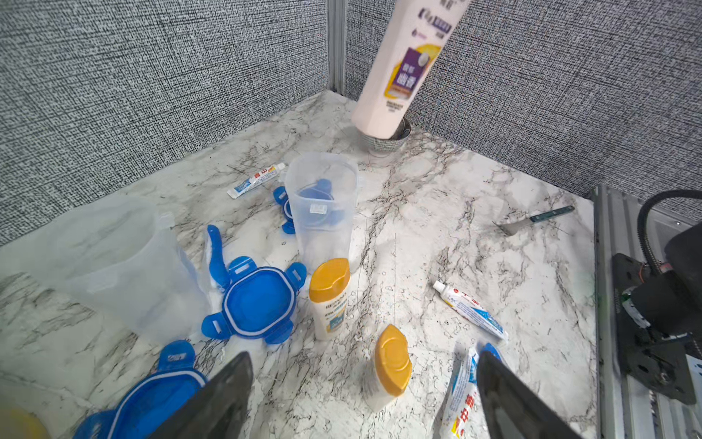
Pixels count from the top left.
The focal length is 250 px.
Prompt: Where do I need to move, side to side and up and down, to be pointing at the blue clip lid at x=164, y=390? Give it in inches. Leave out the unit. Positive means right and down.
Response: -7.4, +6.0

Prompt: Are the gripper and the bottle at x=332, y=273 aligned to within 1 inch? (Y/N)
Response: N.

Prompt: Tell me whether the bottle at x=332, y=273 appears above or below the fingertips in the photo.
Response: Above.

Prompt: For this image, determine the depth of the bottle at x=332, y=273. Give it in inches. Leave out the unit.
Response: 8.1

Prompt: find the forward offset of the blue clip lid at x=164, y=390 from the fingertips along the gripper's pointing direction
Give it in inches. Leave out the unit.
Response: 3.2

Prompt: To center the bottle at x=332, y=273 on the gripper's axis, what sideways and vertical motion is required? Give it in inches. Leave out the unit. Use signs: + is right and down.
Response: -0.9, +1.6

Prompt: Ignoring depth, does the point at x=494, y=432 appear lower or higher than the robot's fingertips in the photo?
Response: Lower.

